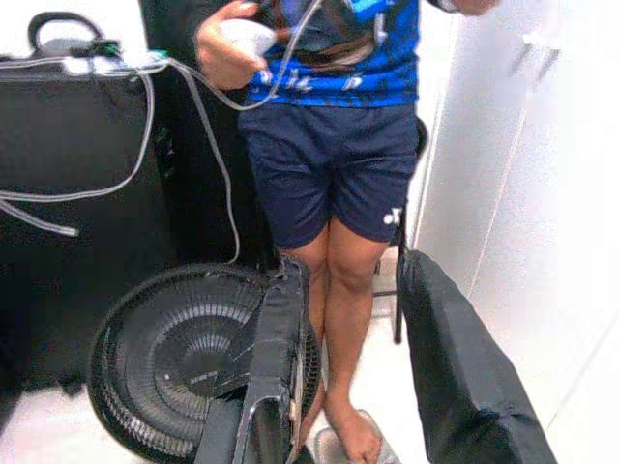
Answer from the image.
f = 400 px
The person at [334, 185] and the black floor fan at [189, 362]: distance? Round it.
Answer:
About 40 centimeters.
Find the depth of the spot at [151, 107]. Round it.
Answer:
About 72 centimeters.
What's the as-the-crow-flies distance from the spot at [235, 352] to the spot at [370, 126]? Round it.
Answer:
About 64 centimeters.
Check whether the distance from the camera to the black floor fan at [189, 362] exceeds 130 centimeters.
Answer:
No.
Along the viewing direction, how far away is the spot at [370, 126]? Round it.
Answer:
About 67 centimeters.
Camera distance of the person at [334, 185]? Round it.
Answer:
About 75 centimeters.
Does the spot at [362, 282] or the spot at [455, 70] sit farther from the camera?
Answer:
The spot at [455, 70].
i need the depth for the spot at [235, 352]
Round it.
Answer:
About 7 centimeters.
